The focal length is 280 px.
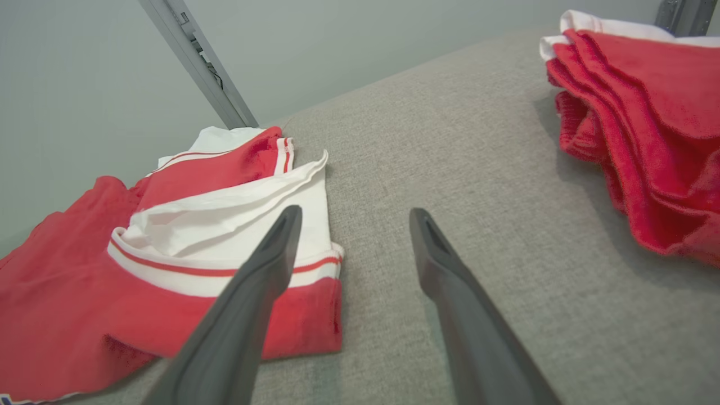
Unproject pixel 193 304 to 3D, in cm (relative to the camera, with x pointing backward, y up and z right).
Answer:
(-14.1, -5.4, -8.5)

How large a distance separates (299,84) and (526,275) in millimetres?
609

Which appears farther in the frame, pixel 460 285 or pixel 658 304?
pixel 658 304

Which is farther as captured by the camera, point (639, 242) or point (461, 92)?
point (461, 92)

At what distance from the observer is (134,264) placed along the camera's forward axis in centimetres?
15.8

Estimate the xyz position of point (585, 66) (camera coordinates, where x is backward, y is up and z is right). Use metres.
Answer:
(-0.136, 0.068, 0.115)

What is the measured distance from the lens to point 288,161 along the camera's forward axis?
231 mm

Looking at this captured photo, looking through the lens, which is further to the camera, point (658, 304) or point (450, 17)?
point (450, 17)

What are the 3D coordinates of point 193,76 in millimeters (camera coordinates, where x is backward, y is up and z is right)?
(-568, 255, -341)

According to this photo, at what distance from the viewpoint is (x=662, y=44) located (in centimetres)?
14.7

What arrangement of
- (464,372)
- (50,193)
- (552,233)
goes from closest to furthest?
(464,372) → (552,233) → (50,193)

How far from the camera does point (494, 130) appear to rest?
0.188 metres

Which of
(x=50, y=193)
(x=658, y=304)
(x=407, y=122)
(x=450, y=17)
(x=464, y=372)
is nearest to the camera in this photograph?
(x=464, y=372)

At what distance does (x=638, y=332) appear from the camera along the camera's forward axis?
0.093 m

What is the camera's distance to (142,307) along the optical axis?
5.58 inches

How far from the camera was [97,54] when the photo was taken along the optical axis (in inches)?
20.11

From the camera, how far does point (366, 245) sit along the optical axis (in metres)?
0.149

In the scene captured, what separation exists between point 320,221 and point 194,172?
15.7 cm

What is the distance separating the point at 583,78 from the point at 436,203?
0.094m

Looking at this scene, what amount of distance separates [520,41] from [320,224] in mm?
300

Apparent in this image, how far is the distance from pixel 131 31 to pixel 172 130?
200 mm

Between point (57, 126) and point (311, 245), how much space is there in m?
0.785

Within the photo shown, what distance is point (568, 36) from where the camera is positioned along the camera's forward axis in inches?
6.28
